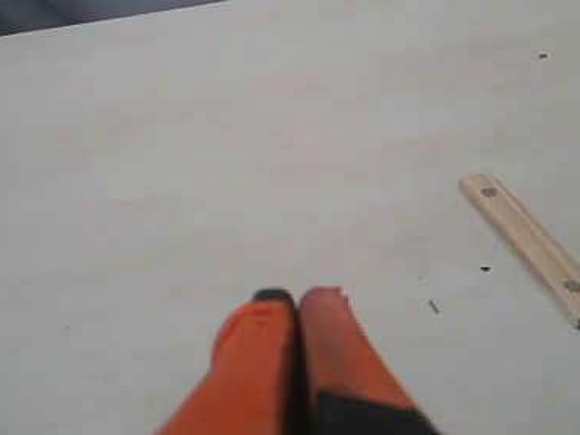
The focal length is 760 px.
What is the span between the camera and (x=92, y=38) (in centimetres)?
63.9

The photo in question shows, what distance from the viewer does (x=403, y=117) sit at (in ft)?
1.615

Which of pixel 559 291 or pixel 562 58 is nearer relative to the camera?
pixel 559 291

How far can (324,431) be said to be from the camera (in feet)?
0.267

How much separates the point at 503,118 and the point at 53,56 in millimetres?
362

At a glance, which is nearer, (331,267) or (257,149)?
(331,267)

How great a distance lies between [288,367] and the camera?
0.095 m

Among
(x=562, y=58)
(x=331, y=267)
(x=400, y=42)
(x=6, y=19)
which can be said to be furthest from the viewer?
(x=6, y=19)

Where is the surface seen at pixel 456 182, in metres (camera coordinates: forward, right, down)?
(0.434, 0.094, -0.020)

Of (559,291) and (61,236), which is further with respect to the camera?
(61,236)

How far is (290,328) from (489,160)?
14.40 inches

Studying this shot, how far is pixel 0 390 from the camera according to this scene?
13.90 inches

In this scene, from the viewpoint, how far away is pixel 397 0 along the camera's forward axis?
2.085 ft

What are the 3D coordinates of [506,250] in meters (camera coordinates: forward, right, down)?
(0.388, 0.108, 0.016)

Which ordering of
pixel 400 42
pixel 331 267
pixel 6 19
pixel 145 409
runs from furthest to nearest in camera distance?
pixel 6 19 → pixel 400 42 → pixel 331 267 → pixel 145 409

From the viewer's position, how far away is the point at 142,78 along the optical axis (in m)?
0.572

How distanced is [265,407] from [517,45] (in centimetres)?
51.9

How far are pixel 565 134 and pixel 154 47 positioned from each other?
328mm

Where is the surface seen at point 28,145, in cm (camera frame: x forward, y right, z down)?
(51.2, -17.5, -4.9)

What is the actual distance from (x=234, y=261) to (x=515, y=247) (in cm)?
14.3

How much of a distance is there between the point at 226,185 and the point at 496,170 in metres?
0.157

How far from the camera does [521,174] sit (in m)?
0.434

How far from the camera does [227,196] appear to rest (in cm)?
44.6
